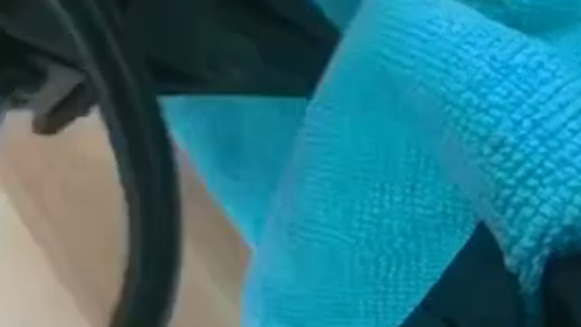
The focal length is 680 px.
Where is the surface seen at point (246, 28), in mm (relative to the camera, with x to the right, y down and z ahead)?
(-10, -33, 168)

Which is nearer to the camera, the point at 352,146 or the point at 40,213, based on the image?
the point at 352,146

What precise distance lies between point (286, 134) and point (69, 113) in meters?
0.06

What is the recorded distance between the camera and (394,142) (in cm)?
12.1

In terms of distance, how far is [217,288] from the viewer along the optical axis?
222 millimetres

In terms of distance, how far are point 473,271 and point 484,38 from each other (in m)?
0.04

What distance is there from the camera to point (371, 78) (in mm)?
123

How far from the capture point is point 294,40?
0.573ft

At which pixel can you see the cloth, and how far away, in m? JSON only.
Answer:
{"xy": [502, 146], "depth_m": 0.096}

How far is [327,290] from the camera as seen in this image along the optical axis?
0.13 meters

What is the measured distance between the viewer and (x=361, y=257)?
126 mm

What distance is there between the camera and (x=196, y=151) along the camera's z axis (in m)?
0.21

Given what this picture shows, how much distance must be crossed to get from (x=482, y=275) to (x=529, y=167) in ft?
0.07

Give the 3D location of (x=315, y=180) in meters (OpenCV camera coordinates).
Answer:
(0.005, 0.003, 0.134)

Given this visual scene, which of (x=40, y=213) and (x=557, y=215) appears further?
(x=40, y=213)

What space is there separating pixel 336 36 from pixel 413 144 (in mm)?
71

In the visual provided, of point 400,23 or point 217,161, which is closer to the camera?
point 400,23

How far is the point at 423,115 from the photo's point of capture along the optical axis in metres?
0.11
